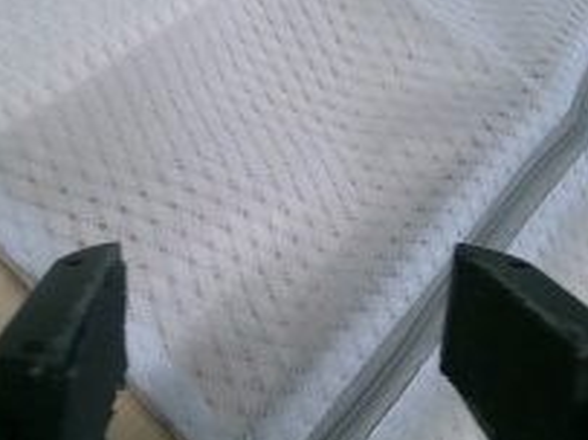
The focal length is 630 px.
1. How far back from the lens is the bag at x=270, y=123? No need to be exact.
approx. 19 centimetres
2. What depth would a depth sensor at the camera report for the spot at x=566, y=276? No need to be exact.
approx. 20 centimetres
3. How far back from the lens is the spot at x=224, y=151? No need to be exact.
approx. 18 centimetres
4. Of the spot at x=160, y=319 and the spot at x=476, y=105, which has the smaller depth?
the spot at x=160, y=319
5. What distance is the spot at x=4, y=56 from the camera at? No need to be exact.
approx. 17 centimetres
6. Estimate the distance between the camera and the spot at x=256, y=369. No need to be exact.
approx. 15 centimetres
